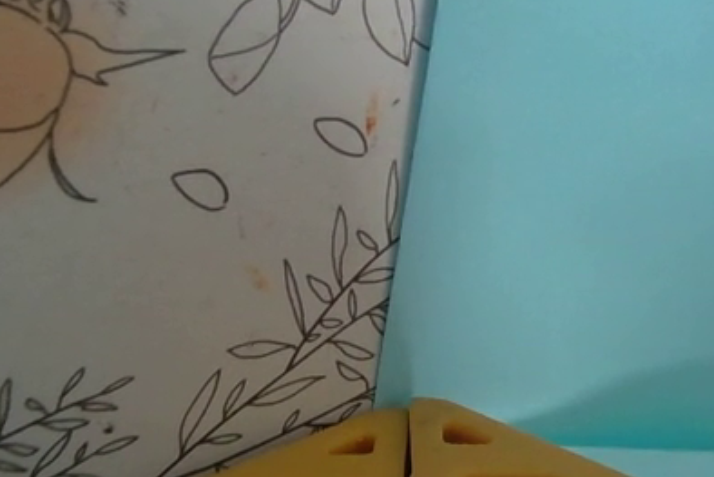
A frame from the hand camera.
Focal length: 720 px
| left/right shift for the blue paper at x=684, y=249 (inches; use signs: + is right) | 1.6 |
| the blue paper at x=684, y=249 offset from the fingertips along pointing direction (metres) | 0.020 |
